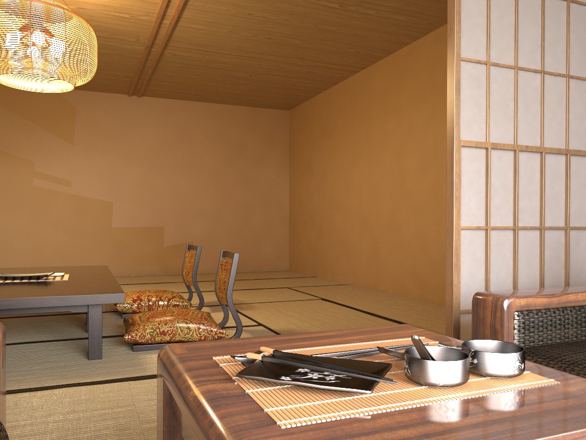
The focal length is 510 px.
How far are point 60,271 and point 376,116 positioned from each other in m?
3.55

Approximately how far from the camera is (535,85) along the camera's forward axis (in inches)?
132

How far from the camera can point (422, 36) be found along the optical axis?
4.81m

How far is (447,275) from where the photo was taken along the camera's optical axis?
178 centimetres

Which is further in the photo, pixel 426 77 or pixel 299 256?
pixel 299 256

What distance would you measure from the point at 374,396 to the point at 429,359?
3.4 inches

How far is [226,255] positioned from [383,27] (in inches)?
105

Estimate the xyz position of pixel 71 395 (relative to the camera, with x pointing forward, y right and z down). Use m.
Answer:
(2.12, -0.92, 0.69)

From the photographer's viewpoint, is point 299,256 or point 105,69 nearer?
point 105,69

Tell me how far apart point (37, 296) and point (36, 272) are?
142cm

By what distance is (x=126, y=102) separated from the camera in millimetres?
6976

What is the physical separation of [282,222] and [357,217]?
215cm

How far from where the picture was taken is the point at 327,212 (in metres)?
6.68

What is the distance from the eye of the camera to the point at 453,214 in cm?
175

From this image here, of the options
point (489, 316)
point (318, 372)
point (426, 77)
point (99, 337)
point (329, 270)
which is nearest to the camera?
point (318, 372)

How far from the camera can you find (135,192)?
7039 millimetres

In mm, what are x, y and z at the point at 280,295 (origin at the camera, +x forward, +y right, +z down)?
(5128, -130, 664)

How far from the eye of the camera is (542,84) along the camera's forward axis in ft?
6.30

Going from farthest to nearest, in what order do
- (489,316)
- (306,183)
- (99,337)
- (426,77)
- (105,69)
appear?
1. (306,183)
2. (105,69)
3. (426,77)
4. (99,337)
5. (489,316)

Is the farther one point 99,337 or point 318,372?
point 99,337

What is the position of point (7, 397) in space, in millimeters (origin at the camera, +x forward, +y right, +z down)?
(2083, -1171, 685)

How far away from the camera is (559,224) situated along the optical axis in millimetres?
3311

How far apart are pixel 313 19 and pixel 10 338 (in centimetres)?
341
